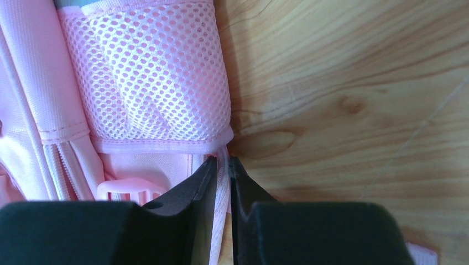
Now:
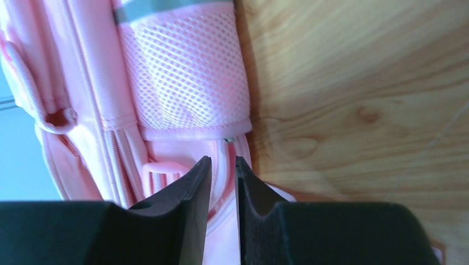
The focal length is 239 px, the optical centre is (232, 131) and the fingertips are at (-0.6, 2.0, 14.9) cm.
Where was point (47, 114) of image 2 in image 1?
out of view
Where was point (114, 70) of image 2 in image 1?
[53, 68]
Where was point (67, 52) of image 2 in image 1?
out of view
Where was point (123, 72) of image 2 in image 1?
[68, 68]
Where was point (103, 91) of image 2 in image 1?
[40, 94]
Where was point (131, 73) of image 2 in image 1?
[80, 70]
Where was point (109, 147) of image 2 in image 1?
[50, 164]
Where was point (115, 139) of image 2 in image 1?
[59, 154]
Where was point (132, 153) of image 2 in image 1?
[83, 170]
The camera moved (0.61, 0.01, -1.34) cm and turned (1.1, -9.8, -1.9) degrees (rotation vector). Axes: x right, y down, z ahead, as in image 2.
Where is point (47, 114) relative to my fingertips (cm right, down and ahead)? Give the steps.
Match in image 1: out of view, so can't triangulate
Estimated depth ≈ 16.7 cm
Right of the camera ≈ -13.1 cm
Down from the camera ≈ -1.2 cm
Offset = (right, down, depth) − fingertips = (-13.1, -1.2, 16.7) − (-0.6, 2.0, 14.9) = (-12.5, -3.2, 1.8) cm
Between the fingers? no
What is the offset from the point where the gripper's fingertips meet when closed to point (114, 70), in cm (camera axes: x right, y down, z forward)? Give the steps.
Match in image 1: (53, 68)
Lens distortion: small
With the camera's turn undone = (53, 68) rotated by (-1.1, 9.8, 1.9) degrees = (112, 74)
Shift in y = 74 − 70 = 4 px, too small to triangulate
Estimated depth ≈ 16.0 cm
Right of the camera = (x − centre x) × depth / focal length = (114 − 232) × 16.0 / 239 = -7.9 cm
Down from the camera = (y − centre y) × depth / focal length = (70 − 131) × 16.0 / 239 = -4.1 cm
Offset = (right, down, depth) − fingertips = (-7.9, -4.1, 16.0) − (-0.6, 2.0, 14.9) = (-7.3, -6.1, 1.1) cm
Between the fingers? no
